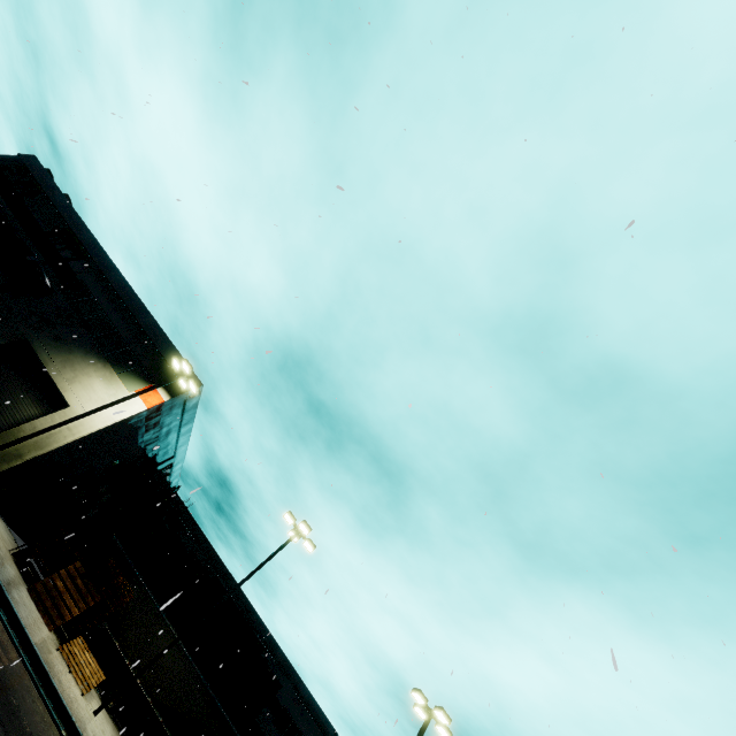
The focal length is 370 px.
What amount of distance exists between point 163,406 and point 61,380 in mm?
5256

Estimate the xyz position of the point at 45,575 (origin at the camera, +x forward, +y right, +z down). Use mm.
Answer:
(16141, -14148, 9104)

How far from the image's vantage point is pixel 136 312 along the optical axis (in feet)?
80.3

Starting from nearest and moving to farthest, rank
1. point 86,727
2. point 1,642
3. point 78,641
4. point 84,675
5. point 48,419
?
point 1,642
point 86,727
point 84,675
point 78,641
point 48,419

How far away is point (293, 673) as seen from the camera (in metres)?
35.3

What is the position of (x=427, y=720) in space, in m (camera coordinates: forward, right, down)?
(17.66, 2.84, 16.91)

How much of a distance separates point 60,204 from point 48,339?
11999 mm

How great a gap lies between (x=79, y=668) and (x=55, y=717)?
16.4ft

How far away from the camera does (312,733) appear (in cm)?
3366

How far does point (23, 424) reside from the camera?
729 inches

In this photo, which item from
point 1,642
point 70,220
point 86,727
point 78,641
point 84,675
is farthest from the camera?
point 70,220

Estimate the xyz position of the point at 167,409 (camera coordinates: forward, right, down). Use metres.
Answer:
(23.72, -12.93, 2.71)

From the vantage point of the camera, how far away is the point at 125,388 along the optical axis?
71.5 feet

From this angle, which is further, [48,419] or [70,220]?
[70,220]

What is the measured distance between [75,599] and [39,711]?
7307 millimetres

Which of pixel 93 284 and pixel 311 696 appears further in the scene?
pixel 311 696

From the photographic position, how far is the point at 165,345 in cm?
2406

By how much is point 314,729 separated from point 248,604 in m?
12.3

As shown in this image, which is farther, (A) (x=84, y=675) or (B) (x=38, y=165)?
(B) (x=38, y=165)

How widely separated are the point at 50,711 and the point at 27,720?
7.97 feet

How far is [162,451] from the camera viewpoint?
2869cm

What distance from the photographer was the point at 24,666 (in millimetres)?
9930

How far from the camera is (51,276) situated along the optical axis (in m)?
23.3
